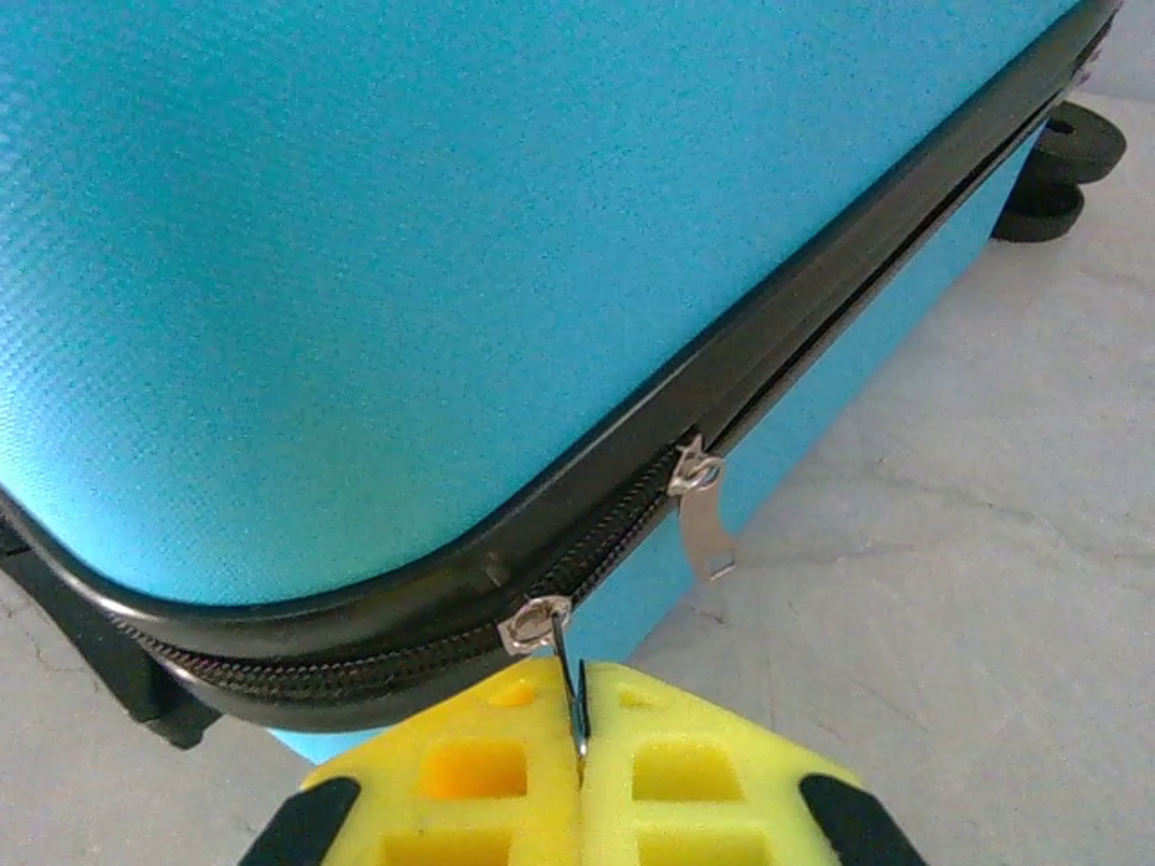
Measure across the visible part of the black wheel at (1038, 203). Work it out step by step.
Real size ≈ 2.5 cm
Edges: (1038, 184), (1038, 240)
Size in the image = 240 - 184 = 56 px
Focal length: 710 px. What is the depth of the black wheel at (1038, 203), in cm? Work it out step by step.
Distance = focal length * real size / size in the image = 710 * 2.5 / 56 = 31.7 cm
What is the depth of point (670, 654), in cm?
21.3
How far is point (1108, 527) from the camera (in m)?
0.229
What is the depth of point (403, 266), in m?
0.076
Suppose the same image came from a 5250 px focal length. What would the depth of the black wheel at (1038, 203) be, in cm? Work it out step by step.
Distance = focal length * real size / size in the image = 5250 * 2.5 / 56 = 234.4 cm
